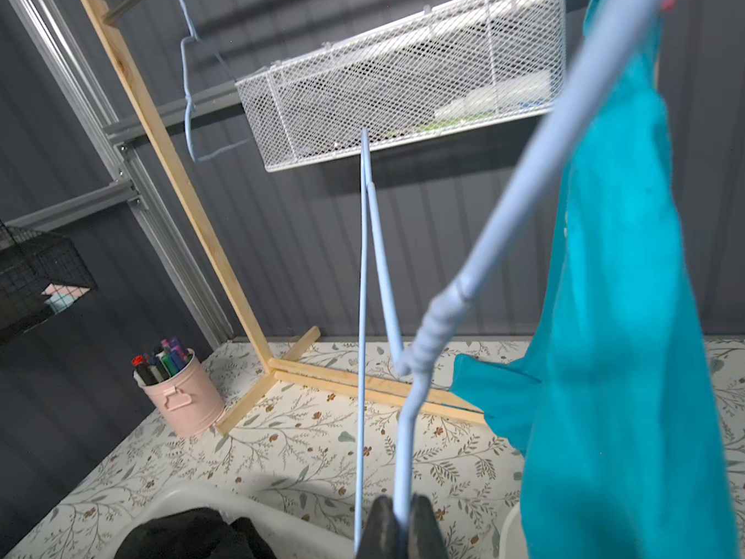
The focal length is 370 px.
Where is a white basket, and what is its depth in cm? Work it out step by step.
Pixel: (464, 66)
Edge pixels: (244, 110), (564, 39)
Apparent span = sqrt((564 - 244)**2 + (110 - 39)**2) = 328 px
Real span ~ 38.1 cm
Distance = focal length * real span / apparent span = 370 * 38.1 / 328 = 43.0 cm
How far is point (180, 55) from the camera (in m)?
0.600
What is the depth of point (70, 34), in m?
0.628
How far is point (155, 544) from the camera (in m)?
0.322
